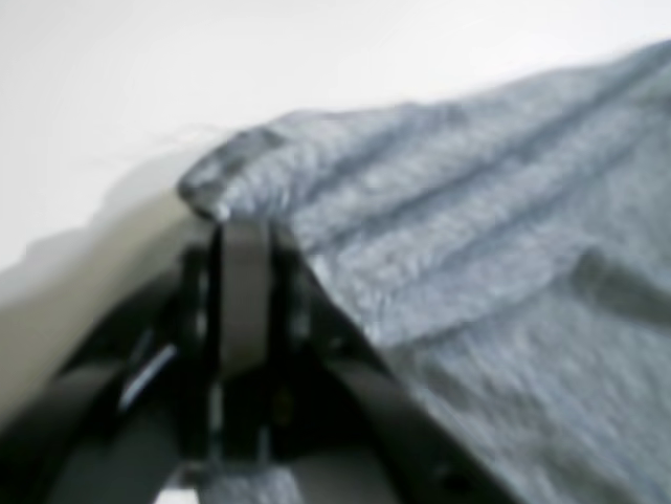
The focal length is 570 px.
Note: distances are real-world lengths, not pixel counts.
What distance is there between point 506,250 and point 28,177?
164 millimetres

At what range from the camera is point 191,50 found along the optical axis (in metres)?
0.200

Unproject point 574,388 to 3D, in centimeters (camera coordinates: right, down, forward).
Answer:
(8.4, 5.0, 21.8)

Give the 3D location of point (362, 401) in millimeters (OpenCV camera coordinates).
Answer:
(3, 20, 76)

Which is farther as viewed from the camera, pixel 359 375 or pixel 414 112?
pixel 414 112

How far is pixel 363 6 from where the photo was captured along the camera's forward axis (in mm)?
230

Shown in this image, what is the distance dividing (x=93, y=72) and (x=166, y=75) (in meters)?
0.024

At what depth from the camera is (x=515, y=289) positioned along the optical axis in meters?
0.213

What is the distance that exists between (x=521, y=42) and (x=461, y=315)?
0.121 metres

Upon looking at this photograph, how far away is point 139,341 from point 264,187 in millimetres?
101

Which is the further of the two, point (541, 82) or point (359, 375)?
point (541, 82)

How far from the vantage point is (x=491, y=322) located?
0.206m

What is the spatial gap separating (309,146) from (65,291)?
3.53 inches

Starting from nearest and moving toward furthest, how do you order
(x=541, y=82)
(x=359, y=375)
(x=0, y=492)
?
(x=0, y=492) → (x=359, y=375) → (x=541, y=82)

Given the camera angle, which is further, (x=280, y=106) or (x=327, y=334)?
(x=280, y=106)

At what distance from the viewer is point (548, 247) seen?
224mm

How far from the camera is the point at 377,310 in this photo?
0.614 feet

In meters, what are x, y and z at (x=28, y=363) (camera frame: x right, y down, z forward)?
(-0.091, 0.033, 0.154)

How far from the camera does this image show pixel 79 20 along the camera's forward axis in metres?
0.189

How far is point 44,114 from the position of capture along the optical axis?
6.93 inches

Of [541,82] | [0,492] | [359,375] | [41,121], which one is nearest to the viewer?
[0,492]

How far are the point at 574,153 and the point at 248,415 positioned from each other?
188mm

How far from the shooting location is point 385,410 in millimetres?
75
